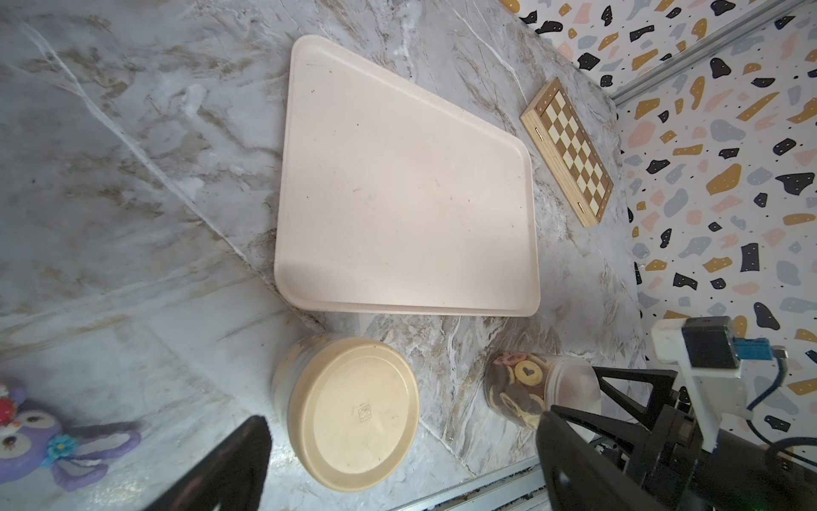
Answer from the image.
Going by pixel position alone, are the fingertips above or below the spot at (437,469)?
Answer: above
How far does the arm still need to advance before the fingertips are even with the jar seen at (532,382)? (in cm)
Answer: 16.4
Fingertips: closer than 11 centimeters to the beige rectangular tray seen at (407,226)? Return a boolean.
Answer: false
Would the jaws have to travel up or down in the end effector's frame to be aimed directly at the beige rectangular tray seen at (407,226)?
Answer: down
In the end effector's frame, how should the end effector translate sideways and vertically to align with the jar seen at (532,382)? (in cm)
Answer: right by 14.1 / down by 16.0
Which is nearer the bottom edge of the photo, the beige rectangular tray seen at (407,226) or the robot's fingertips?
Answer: the robot's fingertips
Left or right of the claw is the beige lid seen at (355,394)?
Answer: left
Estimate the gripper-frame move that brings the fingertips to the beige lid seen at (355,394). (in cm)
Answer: left by 2.8 / down by 5.1 / forward by 5.6
